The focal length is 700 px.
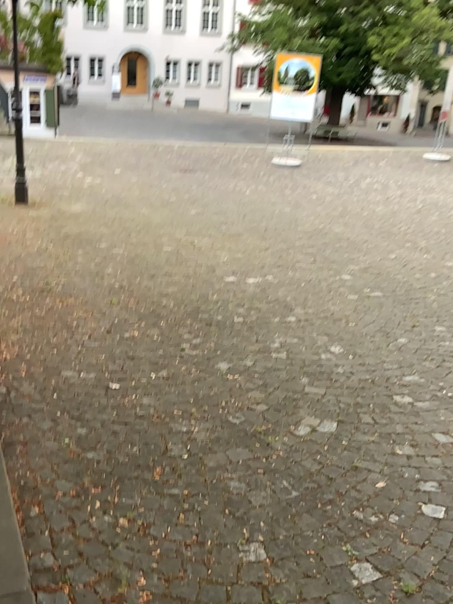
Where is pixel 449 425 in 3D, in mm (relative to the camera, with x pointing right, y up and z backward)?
(1132, -631, -3581)

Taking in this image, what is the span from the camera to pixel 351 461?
321 centimetres

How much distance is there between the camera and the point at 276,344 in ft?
15.0

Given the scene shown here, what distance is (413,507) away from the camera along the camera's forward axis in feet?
9.44

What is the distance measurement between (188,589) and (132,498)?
1.85ft

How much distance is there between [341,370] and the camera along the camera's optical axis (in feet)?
13.9

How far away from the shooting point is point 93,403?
361cm

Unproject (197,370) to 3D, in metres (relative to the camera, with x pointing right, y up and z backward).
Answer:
(-0.17, -0.40, -4.08)

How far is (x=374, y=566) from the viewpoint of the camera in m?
2.52

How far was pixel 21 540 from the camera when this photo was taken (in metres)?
2.47

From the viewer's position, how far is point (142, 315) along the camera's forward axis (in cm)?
496

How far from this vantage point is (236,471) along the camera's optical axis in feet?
10.1

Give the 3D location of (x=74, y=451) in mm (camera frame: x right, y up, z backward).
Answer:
(-693, -682, -3140)
